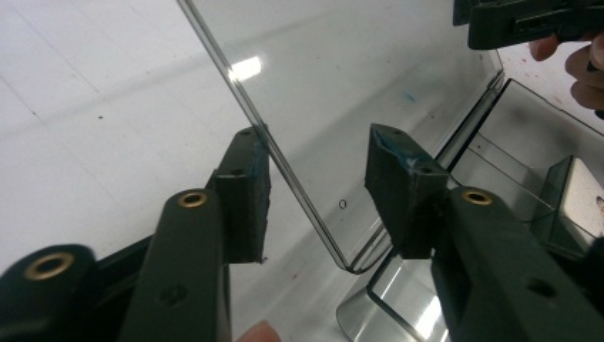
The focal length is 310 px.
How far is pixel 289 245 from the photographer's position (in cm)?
14.6

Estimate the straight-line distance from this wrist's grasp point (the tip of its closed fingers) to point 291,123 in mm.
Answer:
87

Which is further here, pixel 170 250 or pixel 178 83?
pixel 178 83

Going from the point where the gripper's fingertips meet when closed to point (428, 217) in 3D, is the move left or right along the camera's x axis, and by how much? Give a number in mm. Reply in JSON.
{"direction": "right", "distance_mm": 27}

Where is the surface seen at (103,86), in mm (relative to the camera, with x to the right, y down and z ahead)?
(-112, -48, 173)

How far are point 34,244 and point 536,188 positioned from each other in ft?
0.92

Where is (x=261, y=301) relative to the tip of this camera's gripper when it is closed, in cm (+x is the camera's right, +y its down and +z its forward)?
(-2.2, 5.9, 2.1)

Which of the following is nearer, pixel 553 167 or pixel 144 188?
pixel 144 188

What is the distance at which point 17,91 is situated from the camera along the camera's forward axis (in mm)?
158

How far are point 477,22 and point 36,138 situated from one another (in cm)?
24.3

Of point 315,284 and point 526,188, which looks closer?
point 315,284

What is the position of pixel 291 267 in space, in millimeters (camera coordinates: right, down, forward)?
(-5, 43, 140)

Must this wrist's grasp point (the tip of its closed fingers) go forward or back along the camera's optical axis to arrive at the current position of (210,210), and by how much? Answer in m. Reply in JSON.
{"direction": "back", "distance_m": 0.039}

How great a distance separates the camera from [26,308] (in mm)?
47

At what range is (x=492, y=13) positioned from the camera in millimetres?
175

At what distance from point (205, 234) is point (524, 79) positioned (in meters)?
0.35

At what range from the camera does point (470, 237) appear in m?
0.06

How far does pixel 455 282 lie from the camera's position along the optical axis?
68mm

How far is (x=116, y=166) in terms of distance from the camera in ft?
0.48

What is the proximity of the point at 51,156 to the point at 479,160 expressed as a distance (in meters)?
0.25

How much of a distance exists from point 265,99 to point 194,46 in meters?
0.07

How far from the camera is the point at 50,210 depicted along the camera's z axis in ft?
0.42

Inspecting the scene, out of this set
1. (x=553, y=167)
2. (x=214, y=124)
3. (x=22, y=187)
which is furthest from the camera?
(x=553, y=167)

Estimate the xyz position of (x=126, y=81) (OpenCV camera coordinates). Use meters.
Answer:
(-0.103, -0.052, 0.179)

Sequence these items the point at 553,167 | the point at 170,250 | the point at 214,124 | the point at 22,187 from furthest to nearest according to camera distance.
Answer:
1. the point at 553,167
2. the point at 214,124
3. the point at 22,187
4. the point at 170,250

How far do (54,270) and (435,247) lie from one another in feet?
0.27

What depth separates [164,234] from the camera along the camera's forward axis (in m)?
0.06
